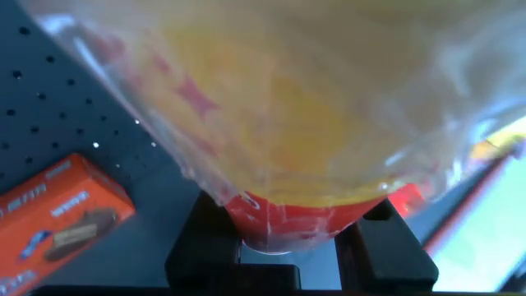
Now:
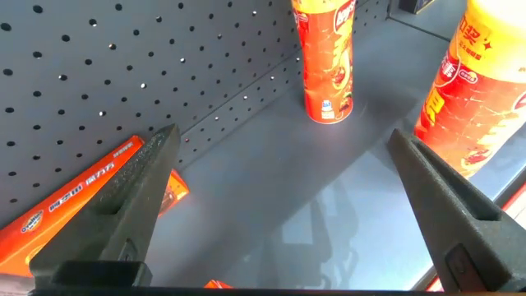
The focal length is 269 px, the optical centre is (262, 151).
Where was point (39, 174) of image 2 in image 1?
out of view
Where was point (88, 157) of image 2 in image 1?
[12, 177]
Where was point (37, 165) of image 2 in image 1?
out of view
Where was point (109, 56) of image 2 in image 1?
[45, 68]
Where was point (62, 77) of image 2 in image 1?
out of view
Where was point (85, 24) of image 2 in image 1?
[12, 31]
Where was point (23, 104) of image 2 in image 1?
out of view
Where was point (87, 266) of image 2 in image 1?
on the gripper
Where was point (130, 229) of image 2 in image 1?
on the gripper
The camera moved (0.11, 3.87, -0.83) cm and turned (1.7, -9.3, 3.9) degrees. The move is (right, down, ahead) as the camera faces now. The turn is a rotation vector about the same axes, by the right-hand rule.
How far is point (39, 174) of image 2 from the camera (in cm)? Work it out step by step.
In image 1: out of view, so can't triangulate
Depth ~ 26.2 cm
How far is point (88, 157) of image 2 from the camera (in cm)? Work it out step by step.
In image 1: (12, 177)
Lens distortion: small
Without the rotation = (12, 177) rotated by (-1.7, 9.3, -3.9) degrees = (85, 195)
Disparity in y = 195 - 157 = 38 px
Pixels from centre = 195 - 151 = 44 px
Depth = (focal length * move down - pixels from centre * move ahead) / disparity = (269 * 3.87 - 44 * (-0.83)) / 38 = (1041.03 - (-36.52)) / 38 = 1077.55 / 38 = 28.4 cm
